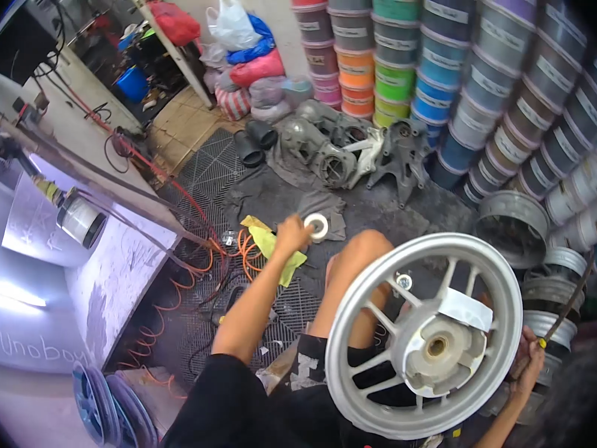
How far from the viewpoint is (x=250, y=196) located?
3.471ft

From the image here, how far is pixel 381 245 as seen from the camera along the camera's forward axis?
393mm

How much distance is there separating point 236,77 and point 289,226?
3.061 ft

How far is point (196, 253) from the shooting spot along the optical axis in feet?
3.304

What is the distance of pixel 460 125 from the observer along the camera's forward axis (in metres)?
0.577

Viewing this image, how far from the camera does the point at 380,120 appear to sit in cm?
89.1

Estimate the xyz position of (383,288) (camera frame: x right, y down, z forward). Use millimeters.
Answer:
(158, 118, 393)

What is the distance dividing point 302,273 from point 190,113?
146.2 cm

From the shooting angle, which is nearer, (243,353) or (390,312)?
(243,353)

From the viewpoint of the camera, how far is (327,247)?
0.933m

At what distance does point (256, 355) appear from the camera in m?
0.813

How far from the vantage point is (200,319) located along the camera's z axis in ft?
2.958

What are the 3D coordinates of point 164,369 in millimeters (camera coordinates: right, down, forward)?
(-644, 717, 805)

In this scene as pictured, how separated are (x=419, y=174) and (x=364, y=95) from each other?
15.19 inches

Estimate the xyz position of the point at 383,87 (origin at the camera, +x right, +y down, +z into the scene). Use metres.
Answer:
(0.316, -0.495, 0.686)

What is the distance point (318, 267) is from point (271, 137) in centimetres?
69.0

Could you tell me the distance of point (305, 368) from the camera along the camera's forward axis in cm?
38.3

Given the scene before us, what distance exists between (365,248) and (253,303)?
22.1 cm

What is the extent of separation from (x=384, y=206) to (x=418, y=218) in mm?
157
